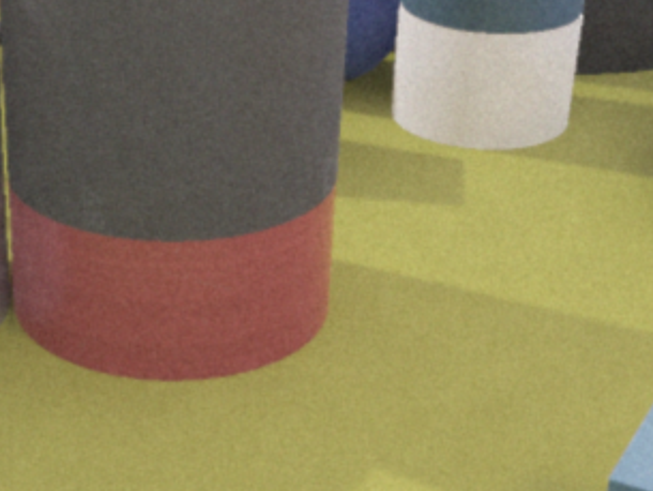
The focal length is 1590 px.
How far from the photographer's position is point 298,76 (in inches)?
15.04

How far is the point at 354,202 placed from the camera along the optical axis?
504 millimetres

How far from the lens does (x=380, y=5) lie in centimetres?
56.3

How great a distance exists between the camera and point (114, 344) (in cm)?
40.0

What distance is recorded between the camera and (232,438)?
0.383 meters

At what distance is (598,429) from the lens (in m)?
0.396

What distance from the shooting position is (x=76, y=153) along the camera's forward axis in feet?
1.247

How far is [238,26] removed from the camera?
365 mm
